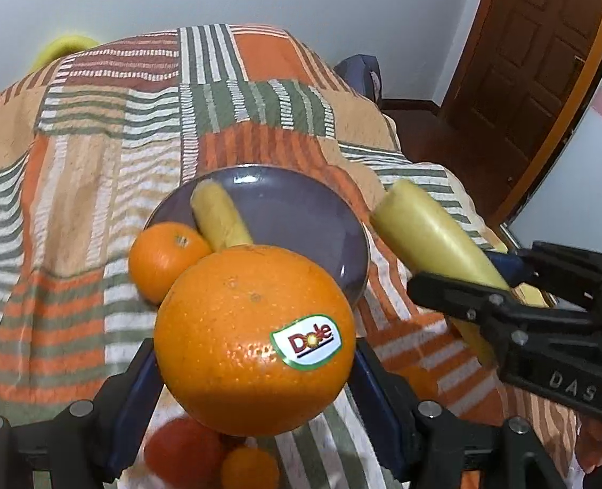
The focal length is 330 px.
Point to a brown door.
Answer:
(538,38)

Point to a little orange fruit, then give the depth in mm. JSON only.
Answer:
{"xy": [250, 474], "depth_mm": 145}

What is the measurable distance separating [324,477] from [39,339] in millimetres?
235

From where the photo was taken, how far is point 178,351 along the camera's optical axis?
0.084 meters

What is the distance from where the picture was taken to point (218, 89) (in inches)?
16.55

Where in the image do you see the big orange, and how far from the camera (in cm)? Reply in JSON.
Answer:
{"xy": [250, 335], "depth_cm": 8.2}

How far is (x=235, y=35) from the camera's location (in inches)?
20.81

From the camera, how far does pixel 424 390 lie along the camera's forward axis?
0.658ft

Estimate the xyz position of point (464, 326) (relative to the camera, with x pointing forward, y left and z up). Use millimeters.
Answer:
(145, -82, -39)

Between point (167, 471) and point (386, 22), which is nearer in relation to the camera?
point (167, 471)

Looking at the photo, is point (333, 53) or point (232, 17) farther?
point (333, 53)

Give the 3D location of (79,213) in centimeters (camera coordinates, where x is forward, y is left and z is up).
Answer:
(26.7, 21.5, 3.3)

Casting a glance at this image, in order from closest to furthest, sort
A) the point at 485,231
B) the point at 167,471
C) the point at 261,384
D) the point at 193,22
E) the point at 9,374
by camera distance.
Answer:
the point at 261,384
the point at 167,471
the point at 9,374
the point at 485,231
the point at 193,22

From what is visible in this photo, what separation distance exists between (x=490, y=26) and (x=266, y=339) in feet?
7.246

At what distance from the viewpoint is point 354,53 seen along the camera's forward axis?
1452 millimetres

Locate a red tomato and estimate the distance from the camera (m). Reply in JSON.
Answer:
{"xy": [184, 451], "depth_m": 0.143}

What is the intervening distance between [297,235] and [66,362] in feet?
0.729

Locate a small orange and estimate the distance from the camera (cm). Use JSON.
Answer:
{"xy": [165, 262], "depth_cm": 20.6}

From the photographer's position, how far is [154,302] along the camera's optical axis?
216 mm

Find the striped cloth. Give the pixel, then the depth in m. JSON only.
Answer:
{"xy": [54, 256], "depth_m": 0.228}

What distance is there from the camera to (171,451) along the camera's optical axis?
0.140 meters

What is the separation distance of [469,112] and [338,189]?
6.464ft

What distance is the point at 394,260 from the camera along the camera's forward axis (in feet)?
0.961
